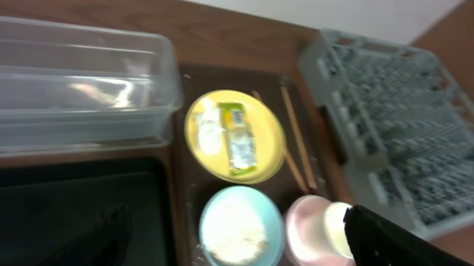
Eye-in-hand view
The distance from the fingertips to the yellow plate @ (267, 131) is 0.380 m.
